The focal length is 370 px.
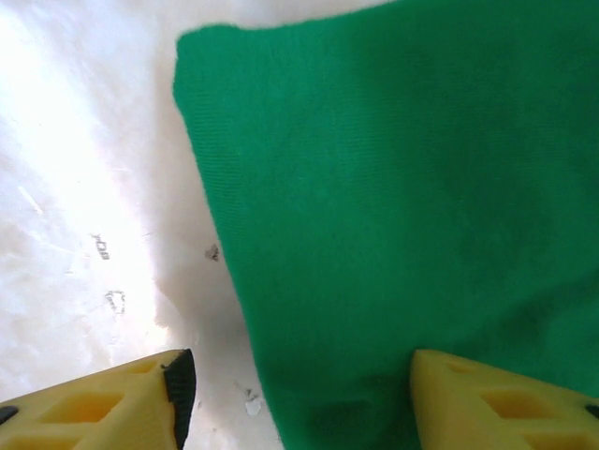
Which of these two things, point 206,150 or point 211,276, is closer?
point 206,150

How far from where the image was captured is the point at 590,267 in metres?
0.101

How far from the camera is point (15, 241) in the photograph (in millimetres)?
97

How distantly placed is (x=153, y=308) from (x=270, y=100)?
67mm

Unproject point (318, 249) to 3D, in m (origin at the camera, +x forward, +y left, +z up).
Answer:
(0.092, -0.005, -0.005)

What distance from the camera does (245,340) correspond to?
0.112 m

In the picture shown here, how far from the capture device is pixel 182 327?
109mm

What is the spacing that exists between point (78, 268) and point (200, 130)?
0.054m

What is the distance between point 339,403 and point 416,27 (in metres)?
0.099

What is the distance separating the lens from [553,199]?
0.096 metres

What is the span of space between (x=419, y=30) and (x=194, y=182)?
0.221 feet

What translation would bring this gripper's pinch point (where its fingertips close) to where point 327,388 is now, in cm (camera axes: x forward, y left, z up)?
(0.7, -0.7, -0.8)

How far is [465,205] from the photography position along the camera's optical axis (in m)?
0.094

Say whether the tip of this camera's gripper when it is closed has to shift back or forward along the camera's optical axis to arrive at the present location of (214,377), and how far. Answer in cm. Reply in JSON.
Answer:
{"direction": "forward", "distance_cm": 2.1}

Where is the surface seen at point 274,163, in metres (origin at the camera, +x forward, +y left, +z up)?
(0.087, 0.006, 0.015)

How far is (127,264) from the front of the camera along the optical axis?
102 mm

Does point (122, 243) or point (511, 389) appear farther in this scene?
point (122, 243)

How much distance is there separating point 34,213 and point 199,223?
0.141 ft

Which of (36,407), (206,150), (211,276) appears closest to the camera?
(36,407)

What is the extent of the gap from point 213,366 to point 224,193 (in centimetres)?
5.8

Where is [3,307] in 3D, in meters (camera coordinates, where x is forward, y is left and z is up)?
(0.102, 0.083, -0.022)

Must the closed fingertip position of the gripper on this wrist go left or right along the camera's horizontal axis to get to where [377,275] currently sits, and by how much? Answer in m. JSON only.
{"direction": "right", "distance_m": 0.019}

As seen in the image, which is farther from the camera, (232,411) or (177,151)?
(232,411)

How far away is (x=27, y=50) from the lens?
0.282 ft

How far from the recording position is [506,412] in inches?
2.85

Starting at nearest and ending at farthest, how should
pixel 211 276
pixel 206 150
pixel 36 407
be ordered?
pixel 36 407
pixel 206 150
pixel 211 276

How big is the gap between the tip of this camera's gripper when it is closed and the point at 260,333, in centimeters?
1.4
